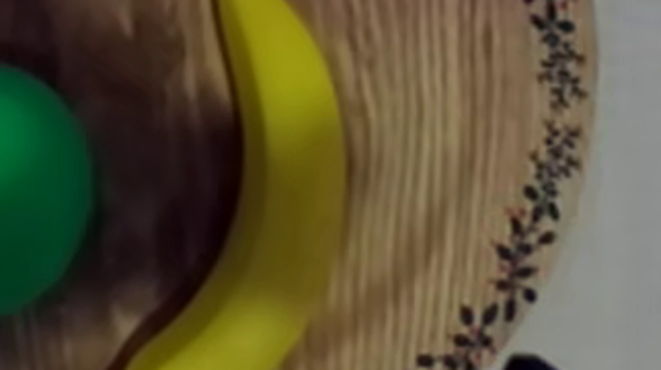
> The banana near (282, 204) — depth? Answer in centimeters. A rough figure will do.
22 cm
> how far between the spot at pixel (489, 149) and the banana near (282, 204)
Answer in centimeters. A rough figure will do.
9 cm
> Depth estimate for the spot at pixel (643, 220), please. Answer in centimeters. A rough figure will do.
33 cm
